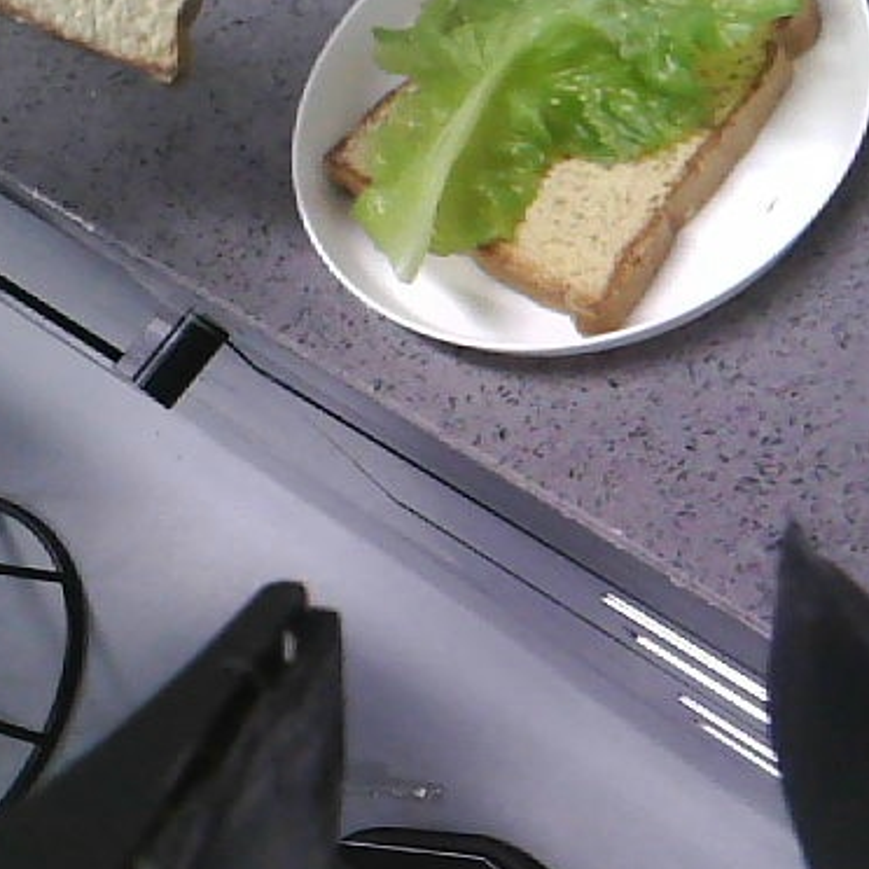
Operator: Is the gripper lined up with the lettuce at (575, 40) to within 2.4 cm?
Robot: No
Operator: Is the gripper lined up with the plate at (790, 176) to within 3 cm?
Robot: No
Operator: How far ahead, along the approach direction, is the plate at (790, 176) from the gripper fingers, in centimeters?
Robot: 23.4 cm
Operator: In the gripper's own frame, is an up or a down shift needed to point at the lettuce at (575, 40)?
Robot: Up
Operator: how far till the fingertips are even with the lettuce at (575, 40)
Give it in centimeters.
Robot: 24.5 cm
